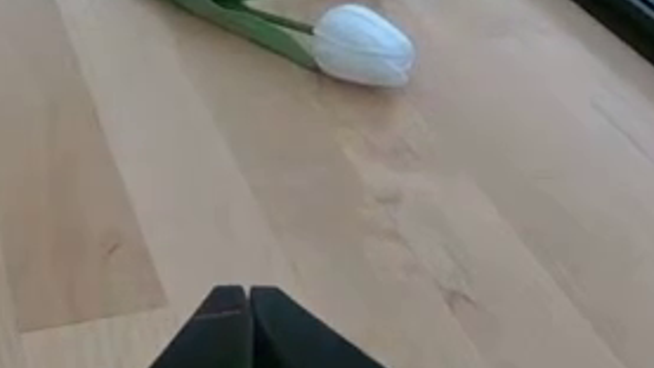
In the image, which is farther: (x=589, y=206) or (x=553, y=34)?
(x=553, y=34)

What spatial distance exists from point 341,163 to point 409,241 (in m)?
0.045

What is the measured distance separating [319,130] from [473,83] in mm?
96

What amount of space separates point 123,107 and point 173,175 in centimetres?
4.5

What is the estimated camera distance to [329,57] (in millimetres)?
348

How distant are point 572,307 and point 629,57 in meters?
0.206

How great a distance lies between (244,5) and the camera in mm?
369

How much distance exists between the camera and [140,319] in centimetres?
23.1

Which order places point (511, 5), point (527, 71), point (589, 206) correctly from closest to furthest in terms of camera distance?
point (589, 206), point (527, 71), point (511, 5)

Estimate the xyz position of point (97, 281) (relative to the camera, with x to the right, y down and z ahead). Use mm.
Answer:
(-74, 32, 237)

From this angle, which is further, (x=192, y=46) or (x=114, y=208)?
(x=192, y=46)

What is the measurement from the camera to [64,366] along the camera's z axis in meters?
0.211

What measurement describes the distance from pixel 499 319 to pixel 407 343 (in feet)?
0.125

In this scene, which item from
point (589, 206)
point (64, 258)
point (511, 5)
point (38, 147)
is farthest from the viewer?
point (511, 5)

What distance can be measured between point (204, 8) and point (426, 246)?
16.2 cm

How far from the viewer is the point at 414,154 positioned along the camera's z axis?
33.2 cm

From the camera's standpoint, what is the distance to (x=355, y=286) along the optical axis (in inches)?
10.50

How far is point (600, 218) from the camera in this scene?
333 millimetres

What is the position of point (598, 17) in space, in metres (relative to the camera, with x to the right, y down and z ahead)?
(0.151, -0.095, 0.471)

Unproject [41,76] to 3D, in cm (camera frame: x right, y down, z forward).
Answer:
(-12.1, -4.6, 30.7)

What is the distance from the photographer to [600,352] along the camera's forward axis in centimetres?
27.6

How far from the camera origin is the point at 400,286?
273 millimetres

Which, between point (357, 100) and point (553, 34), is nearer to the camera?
point (357, 100)
